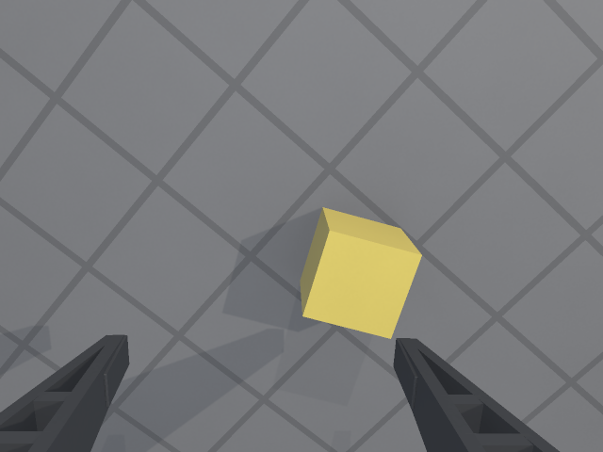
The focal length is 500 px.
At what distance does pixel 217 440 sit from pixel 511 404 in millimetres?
99

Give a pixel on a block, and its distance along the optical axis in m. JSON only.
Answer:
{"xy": [357, 273], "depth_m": 0.128}

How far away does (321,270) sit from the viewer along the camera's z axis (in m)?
0.128

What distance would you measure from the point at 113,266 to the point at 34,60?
0.202 feet

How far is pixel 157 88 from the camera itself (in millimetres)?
138

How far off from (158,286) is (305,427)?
0.069 meters

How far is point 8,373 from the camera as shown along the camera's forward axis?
160 millimetres

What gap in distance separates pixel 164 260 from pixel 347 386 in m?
0.072

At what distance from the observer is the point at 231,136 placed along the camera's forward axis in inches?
5.59

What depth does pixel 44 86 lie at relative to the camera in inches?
5.37

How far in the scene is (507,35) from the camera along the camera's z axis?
137mm

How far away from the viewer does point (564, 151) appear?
0.146m

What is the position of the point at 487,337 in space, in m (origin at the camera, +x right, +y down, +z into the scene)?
(0.059, 0.035, 0.162)

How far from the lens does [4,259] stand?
0.150 meters

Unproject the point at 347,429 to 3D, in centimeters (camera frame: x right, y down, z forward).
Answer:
(1.5, 6.8, 17.0)
